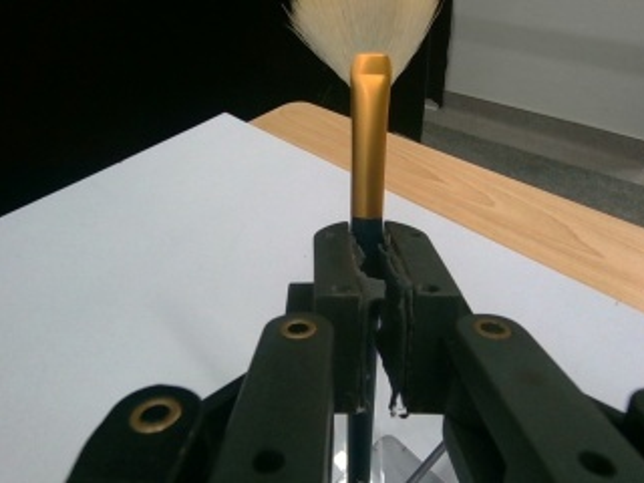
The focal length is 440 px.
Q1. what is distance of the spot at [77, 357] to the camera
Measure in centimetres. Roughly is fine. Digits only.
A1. 25

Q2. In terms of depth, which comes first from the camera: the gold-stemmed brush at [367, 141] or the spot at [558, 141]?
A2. gold-stemmed brush at [367, 141]

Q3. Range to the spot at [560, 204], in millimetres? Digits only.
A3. 337

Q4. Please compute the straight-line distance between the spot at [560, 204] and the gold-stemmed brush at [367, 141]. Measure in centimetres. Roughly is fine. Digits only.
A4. 31

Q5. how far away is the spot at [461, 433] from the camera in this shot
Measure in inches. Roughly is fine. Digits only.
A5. 3

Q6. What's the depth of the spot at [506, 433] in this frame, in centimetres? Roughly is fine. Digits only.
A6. 5

